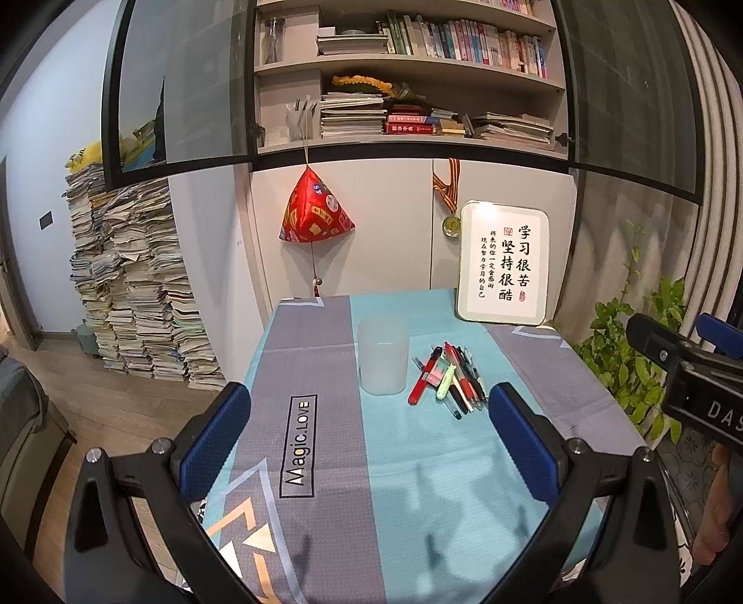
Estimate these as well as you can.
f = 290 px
Estimate where the white framed sign is relative to the camera in 3D, returning x, y, z in mm with axes x right, y down, z forward.
=> (264, -76, 529)
What is the position of the frosted plastic cup expressed in the camera frame? Axes: x right, y down, z forward. Answer in mm.
=> (13, 67, 359)
